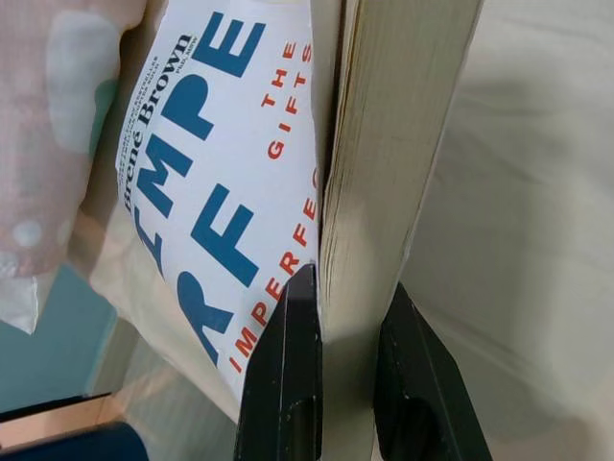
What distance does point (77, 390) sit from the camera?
2.943ft

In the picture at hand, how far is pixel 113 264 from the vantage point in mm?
270

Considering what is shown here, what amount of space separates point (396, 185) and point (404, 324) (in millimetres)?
27

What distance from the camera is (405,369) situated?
0.069 m

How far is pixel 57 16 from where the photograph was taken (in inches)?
7.56

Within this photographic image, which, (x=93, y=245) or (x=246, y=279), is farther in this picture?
(x=93, y=245)

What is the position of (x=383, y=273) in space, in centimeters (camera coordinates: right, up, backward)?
(1.4, -0.9, -7.3)

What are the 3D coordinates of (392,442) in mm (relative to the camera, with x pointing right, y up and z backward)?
(16, -40, -71)

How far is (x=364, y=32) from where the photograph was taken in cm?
6.3

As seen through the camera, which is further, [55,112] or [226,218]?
[55,112]

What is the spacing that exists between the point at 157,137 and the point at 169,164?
0.80 inches

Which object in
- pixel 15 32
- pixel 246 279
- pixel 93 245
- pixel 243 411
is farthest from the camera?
pixel 93 245

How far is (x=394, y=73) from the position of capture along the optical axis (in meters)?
0.066

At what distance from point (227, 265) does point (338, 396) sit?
70 millimetres

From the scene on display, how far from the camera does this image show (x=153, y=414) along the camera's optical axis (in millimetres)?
927

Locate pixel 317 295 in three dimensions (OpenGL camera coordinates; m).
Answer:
(0.002, -0.015, -0.081)

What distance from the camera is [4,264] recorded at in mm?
223

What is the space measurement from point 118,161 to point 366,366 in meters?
0.186

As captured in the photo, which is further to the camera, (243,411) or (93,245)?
(93,245)

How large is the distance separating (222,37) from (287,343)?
0.465ft

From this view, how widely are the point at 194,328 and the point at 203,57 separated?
0.116 metres

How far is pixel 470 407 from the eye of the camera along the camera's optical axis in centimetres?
6.6

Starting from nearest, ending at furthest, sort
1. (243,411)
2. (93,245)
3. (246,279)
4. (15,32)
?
(243,411) → (246,279) → (15,32) → (93,245)
